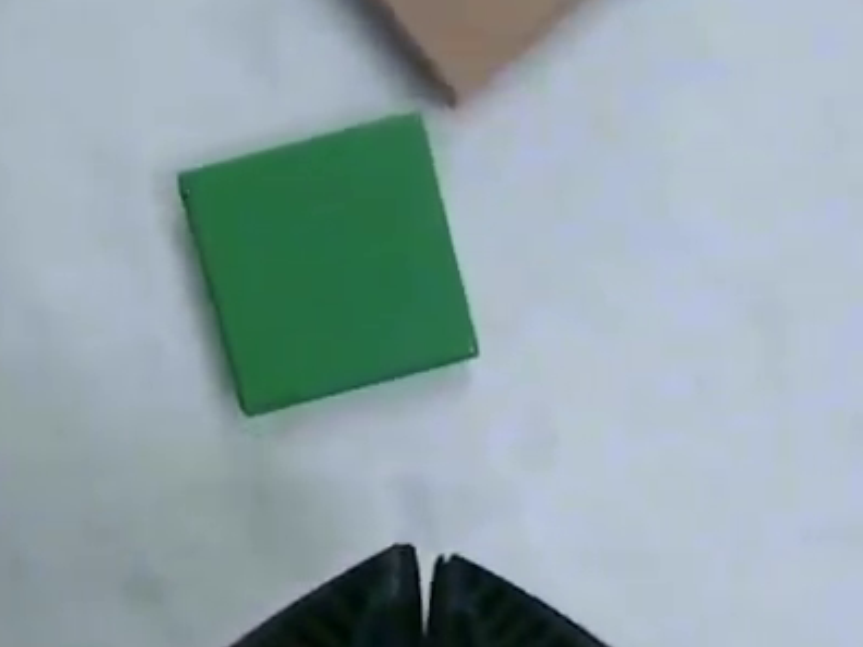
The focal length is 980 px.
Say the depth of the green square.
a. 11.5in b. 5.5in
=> b.
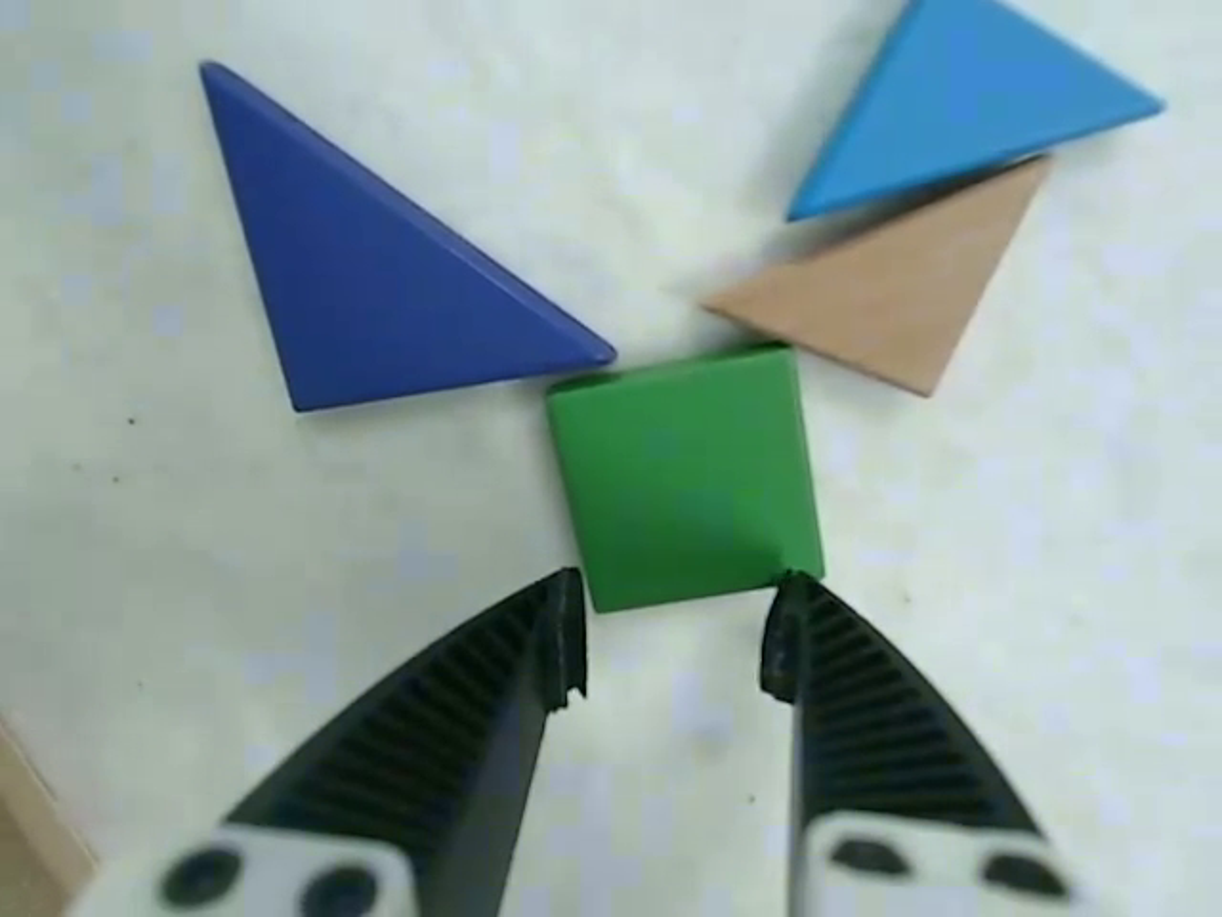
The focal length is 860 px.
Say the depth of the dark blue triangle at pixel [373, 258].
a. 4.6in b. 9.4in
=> a.
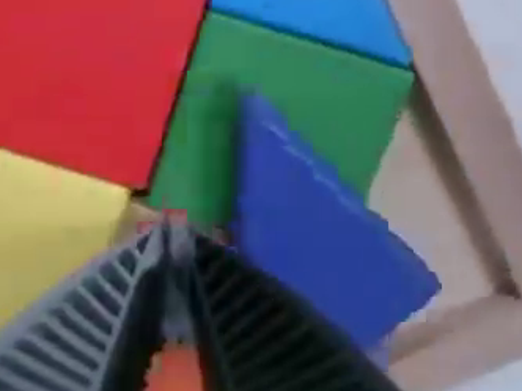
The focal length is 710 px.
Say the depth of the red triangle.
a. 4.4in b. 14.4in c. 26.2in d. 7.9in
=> a.
